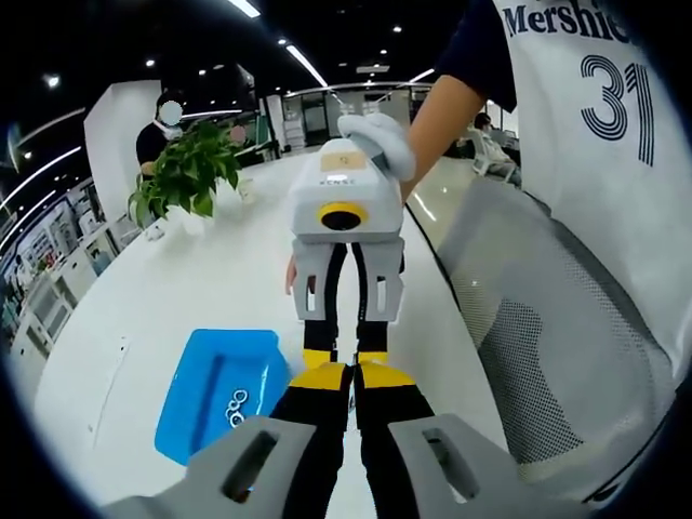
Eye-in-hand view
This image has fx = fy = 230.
[request] Which has more distance from the camera: the green plant at <186, 174> or pixel <359, 454>? Reply in plain English.
[reply] As for pixel <359, 454> and the green plant at <186, 174>, the farther away is the green plant at <186, 174>.
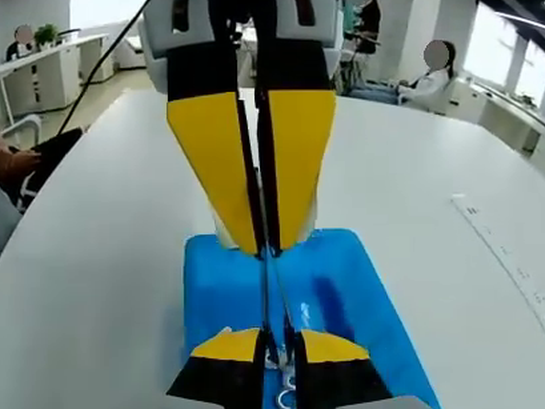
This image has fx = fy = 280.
[request] Which has more distance from the camera: pixel <196, 125> or pixel <423, 80>? Reply in plain English.
[reply] As for pixel <423, 80> and pixel <196, 125>, the farther away is pixel <423, 80>.
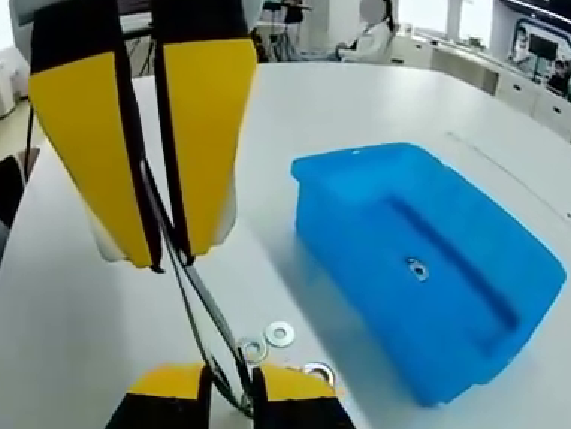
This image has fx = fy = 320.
[request] Which has more distance from the camera: the blue container at <426, 263> or the white bench at <97, 353>? Reply in plain English.
[reply] As for the white bench at <97, 353> and the blue container at <426, 263>, the farther away is the blue container.
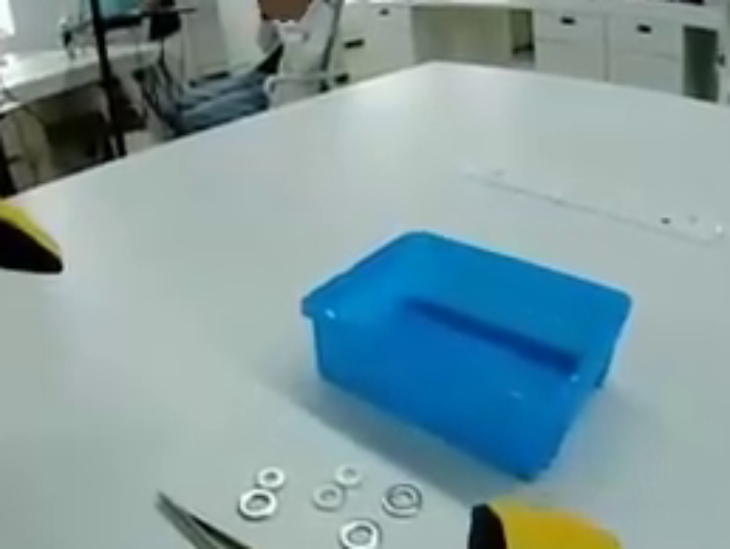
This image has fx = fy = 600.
[request] Which has more distance from the camera: pixel <154, 193> or pixel <253, 434>? Reply in plain English.
[reply] As for pixel <253, 434> and pixel <154, 193>, the farther away is pixel <154, 193>.
